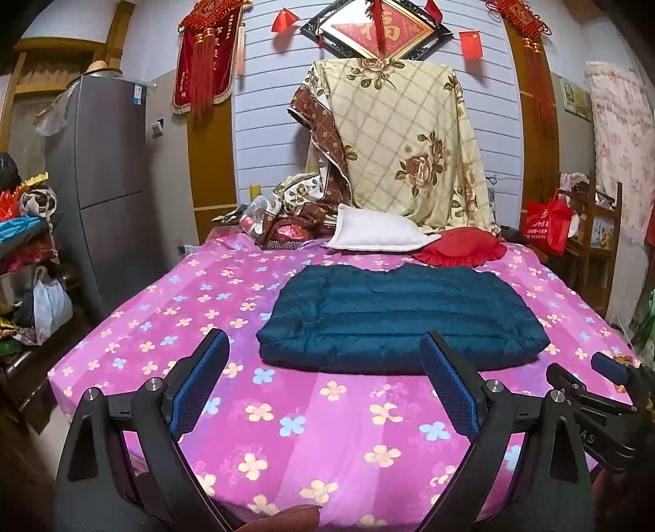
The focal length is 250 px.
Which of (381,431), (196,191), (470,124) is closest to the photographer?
(381,431)

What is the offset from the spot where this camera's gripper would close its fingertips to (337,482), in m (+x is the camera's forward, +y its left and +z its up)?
(0.084, -0.016, -0.216)

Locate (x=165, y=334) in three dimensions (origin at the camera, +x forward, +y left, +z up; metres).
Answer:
(0.483, 0.365, -0.154)

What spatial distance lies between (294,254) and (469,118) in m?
1.056

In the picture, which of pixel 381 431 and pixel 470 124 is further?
pixel 470 124

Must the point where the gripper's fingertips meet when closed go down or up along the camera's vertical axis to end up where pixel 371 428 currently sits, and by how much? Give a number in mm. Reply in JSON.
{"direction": "down", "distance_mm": 183}

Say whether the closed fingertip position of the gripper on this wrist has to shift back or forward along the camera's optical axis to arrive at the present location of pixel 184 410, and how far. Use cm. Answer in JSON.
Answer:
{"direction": "back", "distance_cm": 6.5}

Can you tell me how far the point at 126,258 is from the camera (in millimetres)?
1065

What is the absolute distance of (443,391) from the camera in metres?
0.085

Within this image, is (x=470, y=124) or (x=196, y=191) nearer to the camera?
(x=470, y=124)

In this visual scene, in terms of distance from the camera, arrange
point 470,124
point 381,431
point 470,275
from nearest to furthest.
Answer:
point 381,431 < point 470,275 < point 470,124

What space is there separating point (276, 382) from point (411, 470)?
0.815 ft

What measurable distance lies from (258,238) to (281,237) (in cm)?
10.8

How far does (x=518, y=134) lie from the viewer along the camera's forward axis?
40.12 inches

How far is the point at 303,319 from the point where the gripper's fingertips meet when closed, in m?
0.313

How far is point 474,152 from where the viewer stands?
0.953m

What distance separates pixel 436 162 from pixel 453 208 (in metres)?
0.242

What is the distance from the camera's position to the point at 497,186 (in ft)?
3.855

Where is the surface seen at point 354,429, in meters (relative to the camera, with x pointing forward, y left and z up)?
(0.288, -0.041, -0.219)

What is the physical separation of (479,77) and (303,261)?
1471mm

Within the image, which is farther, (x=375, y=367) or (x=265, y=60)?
(x=265, y=60)

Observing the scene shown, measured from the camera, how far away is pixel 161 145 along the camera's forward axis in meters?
1.338

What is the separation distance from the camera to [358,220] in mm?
1028

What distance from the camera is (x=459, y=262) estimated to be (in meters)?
0.757

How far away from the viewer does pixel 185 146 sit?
1323 mm

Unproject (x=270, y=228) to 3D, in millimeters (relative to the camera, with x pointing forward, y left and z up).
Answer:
(1117, 243, 179)

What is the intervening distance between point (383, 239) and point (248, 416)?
0.754 metres
